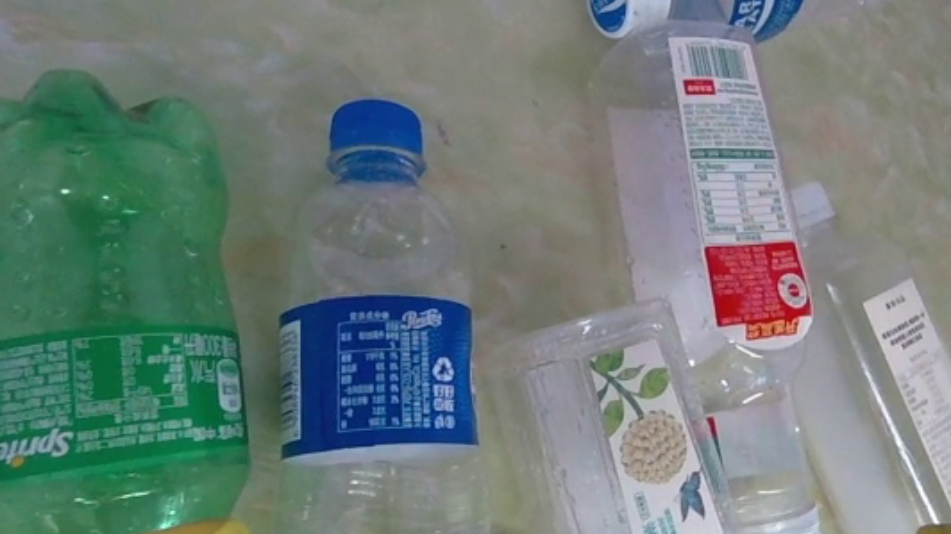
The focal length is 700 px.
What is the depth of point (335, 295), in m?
0.197
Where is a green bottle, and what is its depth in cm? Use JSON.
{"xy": [120, 375], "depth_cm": 16.3}
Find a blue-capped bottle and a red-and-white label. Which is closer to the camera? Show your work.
Blue-capped bottle: at (383, 502), depth ≈ 18.5 cm
Red-and-white label: at (760, 295), depth ≈ 24.7 cm
Comparison: 18.5 < 24.7
Closer: blue-capped bottle
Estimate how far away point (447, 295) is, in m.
0.208
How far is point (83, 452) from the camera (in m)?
0.157
